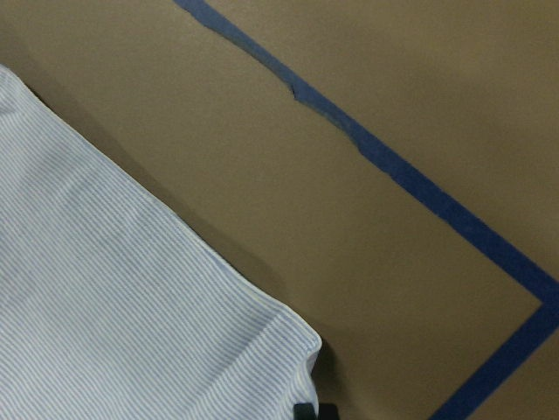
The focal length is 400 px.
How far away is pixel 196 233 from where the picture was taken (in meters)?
0.205

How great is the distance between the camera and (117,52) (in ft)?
0.732

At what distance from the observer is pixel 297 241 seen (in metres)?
0.191

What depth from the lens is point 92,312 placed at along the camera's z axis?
217 mm

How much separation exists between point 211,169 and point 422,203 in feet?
0.336

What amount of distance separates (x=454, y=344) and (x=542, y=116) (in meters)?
0.101

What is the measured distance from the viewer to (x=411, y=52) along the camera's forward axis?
182mm

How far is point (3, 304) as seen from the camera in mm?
231

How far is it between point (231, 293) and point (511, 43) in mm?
167

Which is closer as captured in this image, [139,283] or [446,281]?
[446,281]

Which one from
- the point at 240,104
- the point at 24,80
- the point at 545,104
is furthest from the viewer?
the point at 24,80

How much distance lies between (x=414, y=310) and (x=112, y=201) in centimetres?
16.2

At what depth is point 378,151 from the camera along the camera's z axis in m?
0.183

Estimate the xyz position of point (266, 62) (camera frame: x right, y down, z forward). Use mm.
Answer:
(-7, -72, 200)

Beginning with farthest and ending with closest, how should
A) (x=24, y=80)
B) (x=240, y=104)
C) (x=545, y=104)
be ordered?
(x=24, y=80)
(x=240, y=104)
(x=545, y=104)

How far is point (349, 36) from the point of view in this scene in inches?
7.48

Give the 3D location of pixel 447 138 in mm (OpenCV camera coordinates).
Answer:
(73, -30, 176)

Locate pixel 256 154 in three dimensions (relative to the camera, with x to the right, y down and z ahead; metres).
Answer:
(-0.012, -0.027, 0.199)

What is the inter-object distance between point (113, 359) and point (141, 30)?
0.177 meters

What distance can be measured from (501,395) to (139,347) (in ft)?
0.555

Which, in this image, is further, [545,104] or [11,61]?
[11,61]

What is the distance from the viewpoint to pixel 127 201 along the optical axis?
0.215 meters
